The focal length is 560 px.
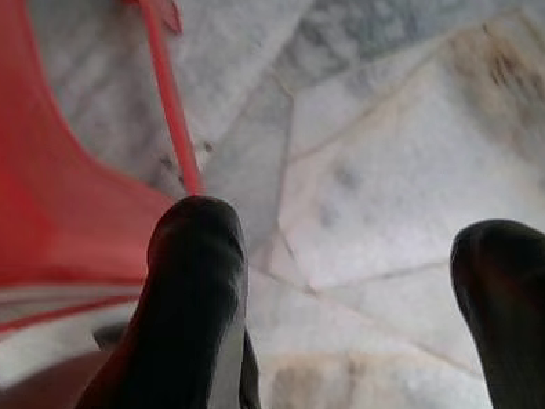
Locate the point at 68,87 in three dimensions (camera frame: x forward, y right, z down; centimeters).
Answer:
(61.3, -22.2, -12.6)

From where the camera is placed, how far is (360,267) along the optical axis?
2.050 ft

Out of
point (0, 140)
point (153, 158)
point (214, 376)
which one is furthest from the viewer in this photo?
point (153, 158)

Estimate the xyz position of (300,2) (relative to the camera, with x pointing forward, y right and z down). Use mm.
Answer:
(633, 31, -224)

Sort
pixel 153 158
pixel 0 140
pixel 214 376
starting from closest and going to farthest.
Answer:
pixel 214 376
pixel 0 140
pixel 153 158

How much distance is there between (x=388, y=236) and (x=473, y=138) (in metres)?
0.147

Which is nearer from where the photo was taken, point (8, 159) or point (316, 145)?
point (8, 159)

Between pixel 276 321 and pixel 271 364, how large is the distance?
49 mm

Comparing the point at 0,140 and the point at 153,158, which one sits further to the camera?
the point at 153,158

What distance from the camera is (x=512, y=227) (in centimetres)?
9.5

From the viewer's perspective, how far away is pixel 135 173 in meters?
0.612

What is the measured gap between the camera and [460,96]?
63.3 cm

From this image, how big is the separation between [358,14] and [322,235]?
9.82 inches

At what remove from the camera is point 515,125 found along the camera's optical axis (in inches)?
24.95

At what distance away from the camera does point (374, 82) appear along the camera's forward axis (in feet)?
2.074

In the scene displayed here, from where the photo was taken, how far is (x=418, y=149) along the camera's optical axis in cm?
63.1

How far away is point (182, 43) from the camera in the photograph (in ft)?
2.073

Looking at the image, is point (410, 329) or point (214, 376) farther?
point (410, 329)

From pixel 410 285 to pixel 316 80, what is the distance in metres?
0.252

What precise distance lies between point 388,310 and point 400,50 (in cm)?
29.1

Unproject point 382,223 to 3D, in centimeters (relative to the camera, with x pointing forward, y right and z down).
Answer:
(62.7, 12.4, 2.2)

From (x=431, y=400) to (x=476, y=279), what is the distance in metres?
0.583

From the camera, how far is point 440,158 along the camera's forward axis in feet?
2.070
